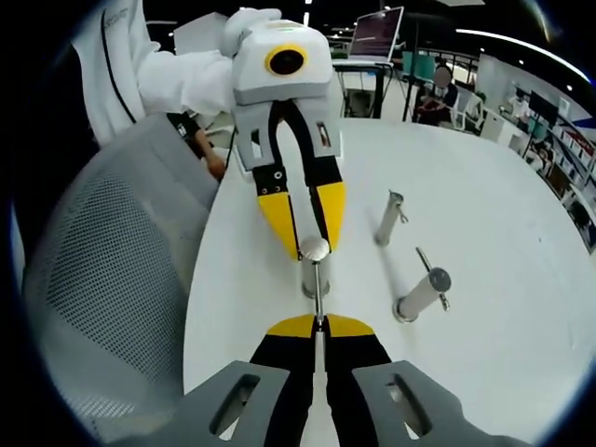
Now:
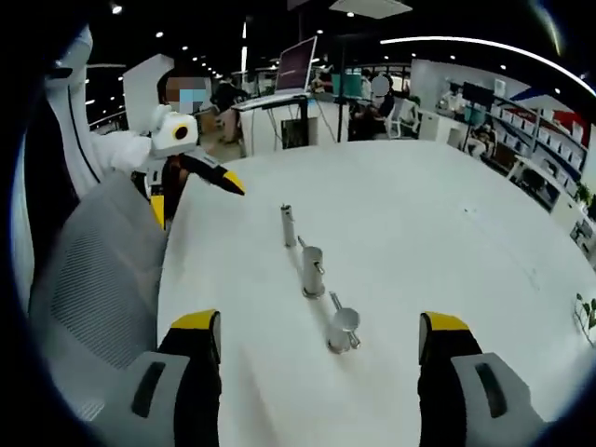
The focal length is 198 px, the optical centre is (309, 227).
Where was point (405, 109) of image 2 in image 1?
[471, 103]
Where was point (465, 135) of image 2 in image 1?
[525, 146]
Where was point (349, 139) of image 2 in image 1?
[414, 121]
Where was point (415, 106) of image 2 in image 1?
[481, 103]
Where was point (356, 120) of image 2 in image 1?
[421, 103]
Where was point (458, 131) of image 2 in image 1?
[520, 140]
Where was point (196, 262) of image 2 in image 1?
[251, 241]
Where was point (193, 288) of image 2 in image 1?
[244, 279]
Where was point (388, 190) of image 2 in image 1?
[477, 193]
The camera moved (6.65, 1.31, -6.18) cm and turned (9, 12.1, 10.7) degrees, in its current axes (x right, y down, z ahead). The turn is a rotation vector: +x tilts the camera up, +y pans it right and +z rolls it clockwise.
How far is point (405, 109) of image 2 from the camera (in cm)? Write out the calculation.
In image 1: (471, 103)
Lens distortion: too large to triangulate
Depth by eye ≈ 239.3 cm
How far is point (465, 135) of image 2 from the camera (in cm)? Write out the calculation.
In image 1: (525, 146)
Lens distortion: too large to triangulate
Depth by eye ≈ 245.0 cm
